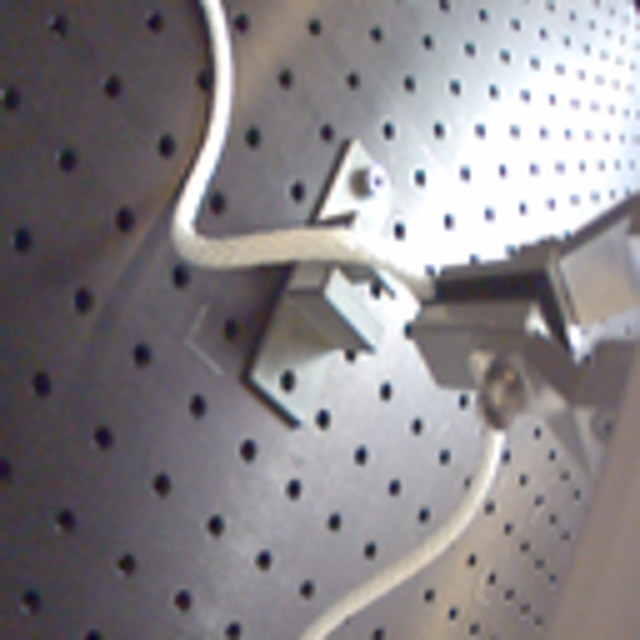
### Estimate how far from the lens pixel <572, 52> is.
A) 626 millimetres
B) 339 millimetres
B) 339 millimetres

### Please give distance of pixel <472, 217> from pixel <352, 197>.
A) 118 millimetres
B) 83 millimetres
B) 83 millimetres

### How far back from the lens is pixel <472, 217>?
A) 535 millimetres
B) 378 millimetres
C) 267 millimetres
C) 267 millimetres

